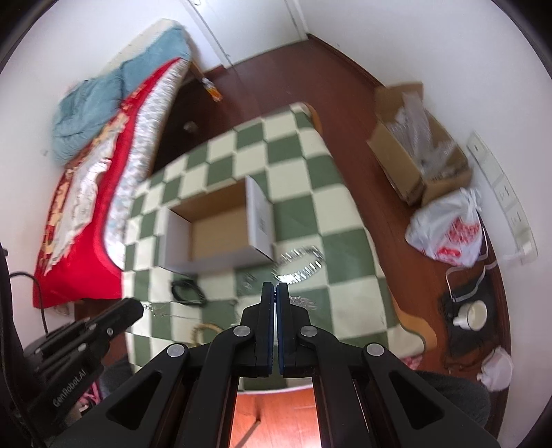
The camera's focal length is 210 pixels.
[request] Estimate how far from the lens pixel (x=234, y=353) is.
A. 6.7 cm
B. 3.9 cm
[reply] A.
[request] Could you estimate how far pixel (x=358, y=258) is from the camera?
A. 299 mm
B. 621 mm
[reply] A.
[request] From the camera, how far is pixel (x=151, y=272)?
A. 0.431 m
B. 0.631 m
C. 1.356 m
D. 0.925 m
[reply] A.
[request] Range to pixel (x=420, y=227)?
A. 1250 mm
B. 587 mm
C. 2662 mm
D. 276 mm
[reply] B.
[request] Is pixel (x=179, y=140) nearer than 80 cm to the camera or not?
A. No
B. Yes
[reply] A.
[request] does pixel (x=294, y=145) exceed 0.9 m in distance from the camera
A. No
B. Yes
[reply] A.
